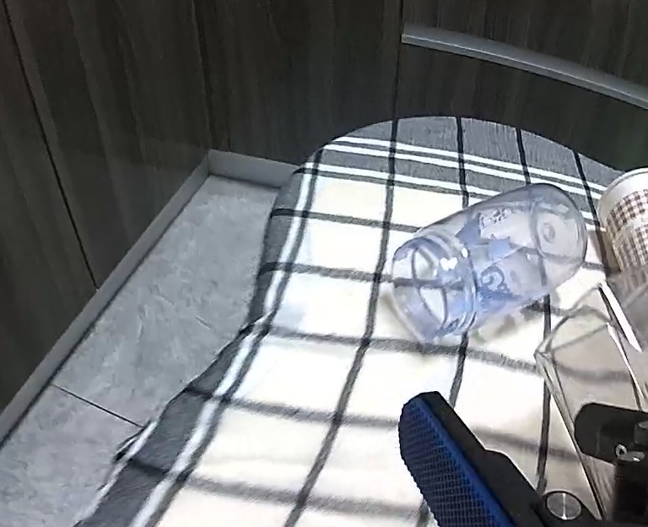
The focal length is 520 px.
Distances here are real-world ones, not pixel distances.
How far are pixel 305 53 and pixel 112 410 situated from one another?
71.0 centimetres

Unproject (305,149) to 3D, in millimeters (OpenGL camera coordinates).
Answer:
(-35, 233, -1058)

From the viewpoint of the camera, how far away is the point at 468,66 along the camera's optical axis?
0.827m

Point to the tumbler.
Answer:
(638, 361)

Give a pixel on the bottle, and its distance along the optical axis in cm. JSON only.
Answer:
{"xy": [485, 258], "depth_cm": 28.1}

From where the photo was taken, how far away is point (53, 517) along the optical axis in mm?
625

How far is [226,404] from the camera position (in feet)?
0.884

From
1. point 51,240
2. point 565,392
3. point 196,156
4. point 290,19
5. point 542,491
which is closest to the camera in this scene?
point 565,392

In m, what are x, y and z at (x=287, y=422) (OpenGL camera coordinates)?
(-0.017, -0.083, -0.265)

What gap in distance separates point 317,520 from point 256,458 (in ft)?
0.151

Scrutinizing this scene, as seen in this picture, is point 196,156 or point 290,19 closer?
point 290,19

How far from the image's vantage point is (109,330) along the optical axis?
2.868 feet

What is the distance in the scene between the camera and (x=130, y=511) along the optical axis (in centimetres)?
21.9

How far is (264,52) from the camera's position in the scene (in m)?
0.918

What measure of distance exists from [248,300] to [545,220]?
723 millimetres

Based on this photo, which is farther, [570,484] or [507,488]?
[570,484]

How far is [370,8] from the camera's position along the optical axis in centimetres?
80.6

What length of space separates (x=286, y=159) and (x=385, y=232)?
2.453 feet

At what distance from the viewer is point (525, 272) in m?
0.289

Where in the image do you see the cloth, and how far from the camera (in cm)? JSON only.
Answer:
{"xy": [275, 521], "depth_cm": 22.6}

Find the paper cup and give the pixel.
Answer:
(647, 221)
